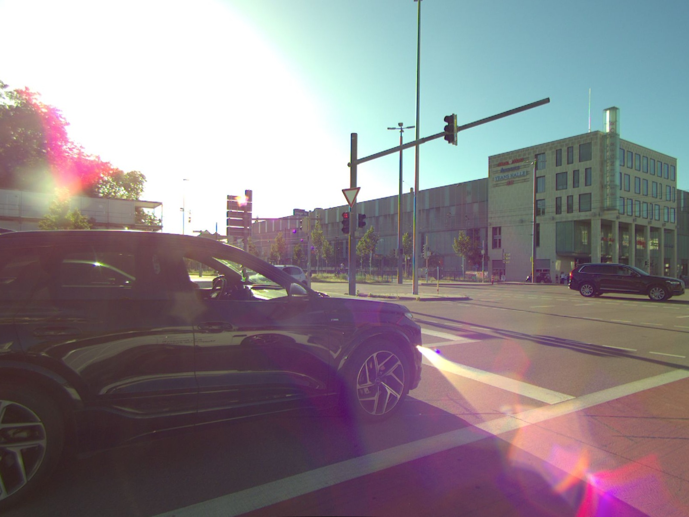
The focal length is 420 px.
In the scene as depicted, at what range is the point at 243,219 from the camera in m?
32.5

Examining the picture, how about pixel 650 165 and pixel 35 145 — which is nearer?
pixel 35 145

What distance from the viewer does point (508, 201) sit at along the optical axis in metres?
71.5

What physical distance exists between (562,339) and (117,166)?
67988mm

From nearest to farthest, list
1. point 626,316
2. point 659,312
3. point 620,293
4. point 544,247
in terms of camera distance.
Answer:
point 626,316 < point 659,312 < point 620,293 < point 544,247

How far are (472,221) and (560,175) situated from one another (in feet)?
53.5

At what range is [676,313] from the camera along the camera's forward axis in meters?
13.5

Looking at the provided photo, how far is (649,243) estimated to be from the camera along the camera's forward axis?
257ft

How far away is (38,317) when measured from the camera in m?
2.52

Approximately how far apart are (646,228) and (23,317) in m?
84.6

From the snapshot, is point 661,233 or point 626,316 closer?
point 626,316

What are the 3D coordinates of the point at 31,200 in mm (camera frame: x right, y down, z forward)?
(-30367, -5368, 40215)

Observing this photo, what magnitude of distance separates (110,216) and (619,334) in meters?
46.8

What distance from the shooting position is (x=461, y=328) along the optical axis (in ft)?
31.1

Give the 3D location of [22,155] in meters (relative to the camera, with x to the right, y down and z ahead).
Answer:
(-40.85, -12.57, 52.66)

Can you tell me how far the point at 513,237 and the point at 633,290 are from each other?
5140 cm

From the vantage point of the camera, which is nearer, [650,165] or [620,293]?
[620,293]

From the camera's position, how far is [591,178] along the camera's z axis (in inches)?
2426

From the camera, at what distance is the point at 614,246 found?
64.3m

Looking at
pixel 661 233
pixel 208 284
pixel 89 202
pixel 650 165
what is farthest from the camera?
pixel 661 233

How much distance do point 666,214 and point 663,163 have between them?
8.28 m

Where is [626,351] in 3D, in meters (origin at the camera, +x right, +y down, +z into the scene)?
(4.83, 1.53, 7.40)

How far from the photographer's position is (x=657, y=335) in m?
9.06
